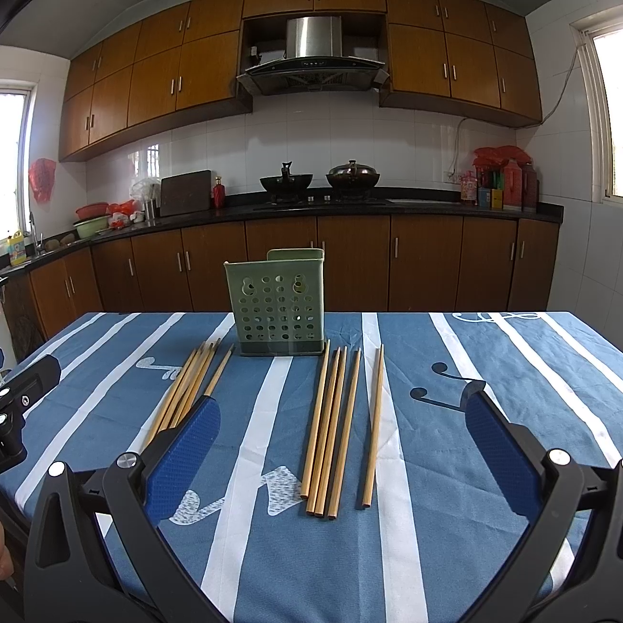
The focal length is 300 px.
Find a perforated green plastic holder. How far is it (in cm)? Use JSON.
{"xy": [276, 297], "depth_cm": 38.8}
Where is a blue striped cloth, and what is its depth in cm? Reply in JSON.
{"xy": [438, 531], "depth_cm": 17.7}
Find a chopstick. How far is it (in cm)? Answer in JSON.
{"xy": [324, 368], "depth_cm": 38.4}
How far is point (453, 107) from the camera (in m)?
1.541
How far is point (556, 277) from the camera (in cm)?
160.5
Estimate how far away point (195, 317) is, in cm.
54.7
